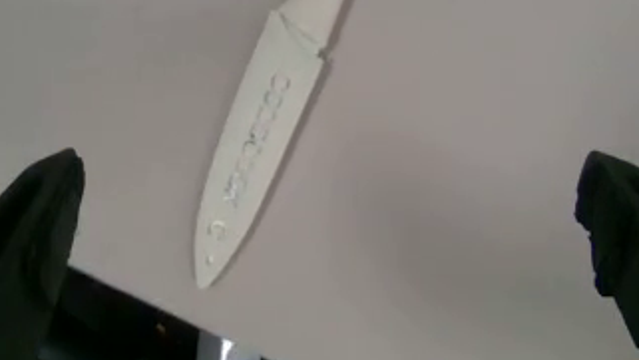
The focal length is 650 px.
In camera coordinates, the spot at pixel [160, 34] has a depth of 26.6 cm.
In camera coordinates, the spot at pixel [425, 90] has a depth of 26.3 cm.
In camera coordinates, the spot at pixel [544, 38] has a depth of 26.1 cm.
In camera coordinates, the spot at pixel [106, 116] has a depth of 26.9 cm.
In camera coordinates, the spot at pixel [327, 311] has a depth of 27.2 cm.
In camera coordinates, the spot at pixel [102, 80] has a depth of 26.8 cm.
